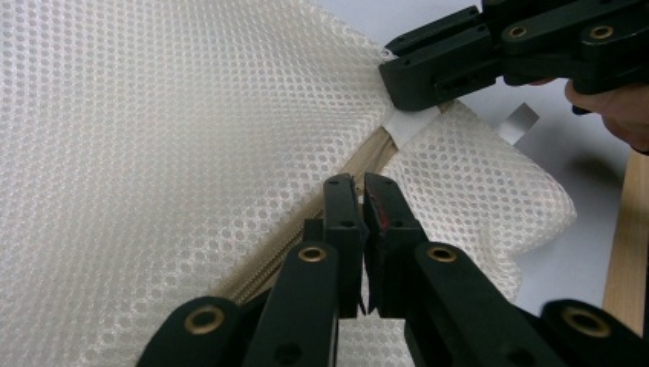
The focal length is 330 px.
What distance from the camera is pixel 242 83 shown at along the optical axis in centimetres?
15.4

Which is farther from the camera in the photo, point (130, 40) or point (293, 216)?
point (130, 40)

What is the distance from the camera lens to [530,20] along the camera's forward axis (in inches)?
4.60

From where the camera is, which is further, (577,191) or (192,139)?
(577,191)

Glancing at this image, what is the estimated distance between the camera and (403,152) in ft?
0.490

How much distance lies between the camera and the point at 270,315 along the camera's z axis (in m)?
0.053

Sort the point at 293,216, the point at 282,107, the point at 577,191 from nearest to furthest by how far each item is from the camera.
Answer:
the point at 293,216 → the point at 282,107 → the point at 577,191

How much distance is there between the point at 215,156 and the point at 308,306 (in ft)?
0.319

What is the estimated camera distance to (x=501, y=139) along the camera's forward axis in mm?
150

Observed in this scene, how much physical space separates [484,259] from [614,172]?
14.1 cm

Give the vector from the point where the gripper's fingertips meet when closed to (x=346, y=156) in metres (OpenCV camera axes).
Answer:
(-0.001, -0.018, 0.020)

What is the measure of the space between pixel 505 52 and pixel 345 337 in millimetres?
114

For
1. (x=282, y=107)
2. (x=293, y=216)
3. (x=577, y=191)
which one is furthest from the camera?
(x=577, y=191)

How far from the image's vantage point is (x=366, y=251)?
86 millimetres

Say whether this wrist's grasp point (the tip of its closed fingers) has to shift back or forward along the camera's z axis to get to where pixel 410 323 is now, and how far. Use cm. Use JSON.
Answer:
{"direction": "back", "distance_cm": 4.1}

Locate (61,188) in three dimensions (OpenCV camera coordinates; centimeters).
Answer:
(-9.9, 0.2, 12.4)

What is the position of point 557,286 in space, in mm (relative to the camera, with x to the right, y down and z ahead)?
(113, 50, 160)

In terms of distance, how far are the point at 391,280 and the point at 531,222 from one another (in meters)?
0.095

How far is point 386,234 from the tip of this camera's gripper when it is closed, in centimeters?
4.1

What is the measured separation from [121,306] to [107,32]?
0.125m

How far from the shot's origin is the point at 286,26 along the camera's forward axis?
0.507 feet

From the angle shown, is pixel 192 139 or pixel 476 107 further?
pixel 476 107

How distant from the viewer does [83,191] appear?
125 millimetres

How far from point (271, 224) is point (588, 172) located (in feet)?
0.655

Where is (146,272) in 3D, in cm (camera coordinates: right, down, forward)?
(-5.9, 2.9, 10.9)

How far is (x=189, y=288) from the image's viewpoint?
0.346 ft

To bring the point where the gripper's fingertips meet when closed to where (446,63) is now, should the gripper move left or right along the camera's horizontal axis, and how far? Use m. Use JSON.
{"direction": "right", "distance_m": 0.038}
